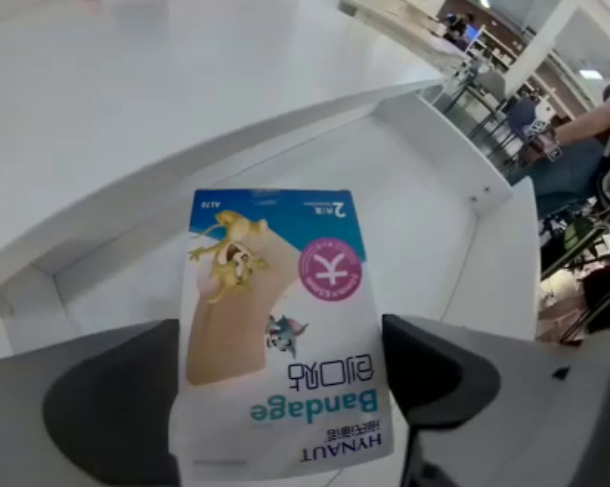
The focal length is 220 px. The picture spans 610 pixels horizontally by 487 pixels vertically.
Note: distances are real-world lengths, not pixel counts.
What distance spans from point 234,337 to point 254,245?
4.0cm

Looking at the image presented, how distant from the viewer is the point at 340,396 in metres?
0.080

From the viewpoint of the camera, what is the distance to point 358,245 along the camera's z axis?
10.6 cm

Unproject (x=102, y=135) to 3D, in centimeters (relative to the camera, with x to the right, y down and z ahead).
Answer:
(-10.0, -5.2, 7.6)

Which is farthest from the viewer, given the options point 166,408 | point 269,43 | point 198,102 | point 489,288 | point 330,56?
point 489,288

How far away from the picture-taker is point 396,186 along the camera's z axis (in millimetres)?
310

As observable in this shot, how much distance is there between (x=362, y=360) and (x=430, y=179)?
36.2cm

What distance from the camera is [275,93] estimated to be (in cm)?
12.9

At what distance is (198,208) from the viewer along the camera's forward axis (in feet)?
0.334

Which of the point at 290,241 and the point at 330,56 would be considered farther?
the point at 330,56

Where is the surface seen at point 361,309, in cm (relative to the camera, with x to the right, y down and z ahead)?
(2.4, 2.9, 9.5)

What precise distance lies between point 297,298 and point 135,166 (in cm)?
9.3

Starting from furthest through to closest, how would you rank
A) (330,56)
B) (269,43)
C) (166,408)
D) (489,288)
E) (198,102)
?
(489,288) > (330,56) > (269,43) > (198,102) > (166,408)

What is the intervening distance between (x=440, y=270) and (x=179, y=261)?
1.002ft

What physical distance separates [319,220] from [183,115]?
0.092 metres

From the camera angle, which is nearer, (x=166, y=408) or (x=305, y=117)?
(x=166, y=408)

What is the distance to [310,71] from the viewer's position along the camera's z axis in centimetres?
15.7

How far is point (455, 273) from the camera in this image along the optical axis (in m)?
0.284

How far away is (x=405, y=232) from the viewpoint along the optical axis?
0.280 m

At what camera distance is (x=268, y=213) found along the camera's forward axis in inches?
4.11

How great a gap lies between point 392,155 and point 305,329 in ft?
1.111

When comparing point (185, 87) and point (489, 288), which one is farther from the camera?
point (489, 288)

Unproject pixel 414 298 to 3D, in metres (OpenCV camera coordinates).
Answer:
(0.126, 0.065, 0.246)
